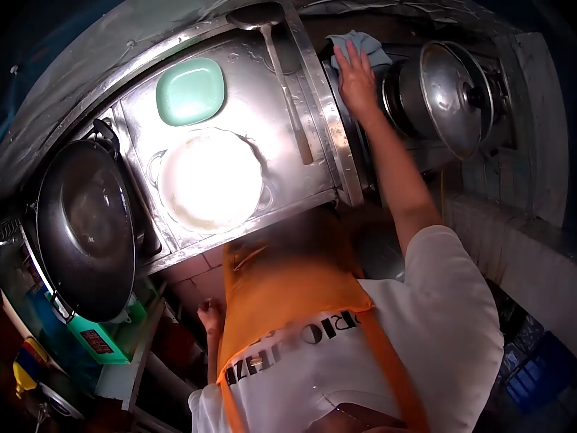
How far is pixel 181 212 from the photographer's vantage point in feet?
1.324

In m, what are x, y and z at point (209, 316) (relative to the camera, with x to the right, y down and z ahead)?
(-0.223, 0.274, 0.543)

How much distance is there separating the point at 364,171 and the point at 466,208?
0.815 m

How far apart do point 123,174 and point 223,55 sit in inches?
13.72

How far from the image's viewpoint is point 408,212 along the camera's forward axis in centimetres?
31.6

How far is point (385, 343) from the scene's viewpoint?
0.572ft

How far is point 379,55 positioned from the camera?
385 mm

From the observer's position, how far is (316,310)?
0.231 meters

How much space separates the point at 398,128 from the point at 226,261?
22.65 inches

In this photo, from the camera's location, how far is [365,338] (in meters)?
0.189

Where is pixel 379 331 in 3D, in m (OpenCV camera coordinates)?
(0.092, 0.116, 0.189)

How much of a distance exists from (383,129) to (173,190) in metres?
0.407

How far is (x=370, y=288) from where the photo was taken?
262 millimetres

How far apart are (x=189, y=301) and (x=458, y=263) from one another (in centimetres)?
152.9

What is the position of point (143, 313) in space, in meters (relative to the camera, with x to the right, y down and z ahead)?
(-0.839, 0.539, 0.974)

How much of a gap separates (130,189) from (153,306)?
958 millimetres

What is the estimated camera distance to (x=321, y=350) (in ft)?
0.641

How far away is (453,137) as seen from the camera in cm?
27.5
